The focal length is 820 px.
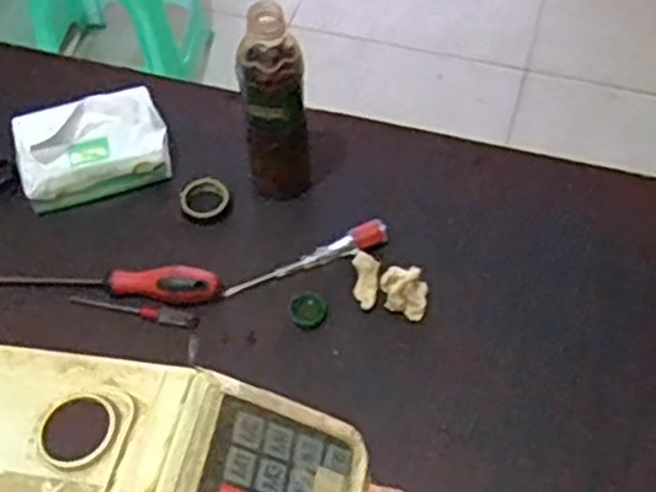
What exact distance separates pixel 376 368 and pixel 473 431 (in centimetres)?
9.6

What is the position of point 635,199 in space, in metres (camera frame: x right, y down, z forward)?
(0.300, -0.045, 0.816)

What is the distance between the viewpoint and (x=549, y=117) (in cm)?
194.6

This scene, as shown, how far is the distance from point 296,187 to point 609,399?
340 millimetres

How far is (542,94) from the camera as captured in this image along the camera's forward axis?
1.922 meters

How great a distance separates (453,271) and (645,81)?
4.683ft

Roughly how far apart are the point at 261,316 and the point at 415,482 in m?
0.193

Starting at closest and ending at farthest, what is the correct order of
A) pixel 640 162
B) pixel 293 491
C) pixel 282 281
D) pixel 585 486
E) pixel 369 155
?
1. pixel 293 491
2. pixel 585 486
3. pixel 282 281
4. pixel 369 155
5. pixel 640 162

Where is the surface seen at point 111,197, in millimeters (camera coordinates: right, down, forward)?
(-218, -49, 814)

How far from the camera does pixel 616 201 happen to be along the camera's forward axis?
815 millimetres

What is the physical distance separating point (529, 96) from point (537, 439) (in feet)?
4.536

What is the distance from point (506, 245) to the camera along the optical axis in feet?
2.583

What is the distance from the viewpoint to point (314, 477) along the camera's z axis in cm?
37.9

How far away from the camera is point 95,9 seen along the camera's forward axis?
1.944 meters

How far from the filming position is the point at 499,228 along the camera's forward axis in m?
0.796

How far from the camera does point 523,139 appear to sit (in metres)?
2.031

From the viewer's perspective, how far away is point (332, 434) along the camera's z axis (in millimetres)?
394

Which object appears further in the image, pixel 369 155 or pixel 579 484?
pixel 369 155

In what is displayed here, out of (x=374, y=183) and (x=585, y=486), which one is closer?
(x=585, y=486)

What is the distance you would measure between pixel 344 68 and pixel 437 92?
0.777 feet

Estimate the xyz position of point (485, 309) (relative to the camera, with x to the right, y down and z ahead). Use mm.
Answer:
(143, 58, 753)

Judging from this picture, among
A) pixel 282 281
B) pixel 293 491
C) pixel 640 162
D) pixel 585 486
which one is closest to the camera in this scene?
pixel 293 491

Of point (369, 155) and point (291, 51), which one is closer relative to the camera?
point (291, 51)
